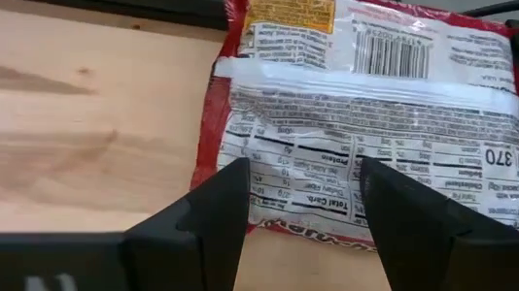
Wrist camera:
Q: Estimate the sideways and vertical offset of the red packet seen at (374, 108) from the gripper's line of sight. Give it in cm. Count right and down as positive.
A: (+2.3, -2.0)
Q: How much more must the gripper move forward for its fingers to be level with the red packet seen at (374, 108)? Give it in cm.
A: 0.8
